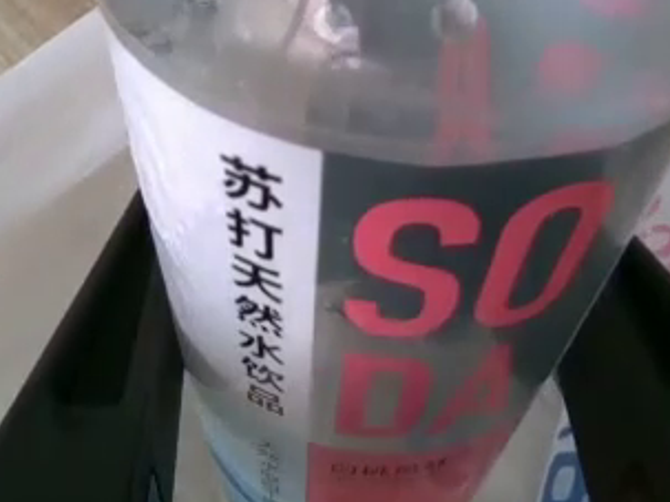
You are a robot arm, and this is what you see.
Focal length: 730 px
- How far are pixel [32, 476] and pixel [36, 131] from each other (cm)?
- 12.7 centimeters or so.
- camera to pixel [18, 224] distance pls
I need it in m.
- 0.175 meters, roughly.
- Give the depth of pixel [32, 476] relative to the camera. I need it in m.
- 0.073 meters.
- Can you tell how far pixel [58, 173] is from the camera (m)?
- Roughly 0.182 meters.
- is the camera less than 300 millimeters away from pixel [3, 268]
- yes
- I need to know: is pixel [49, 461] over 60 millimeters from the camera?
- yes
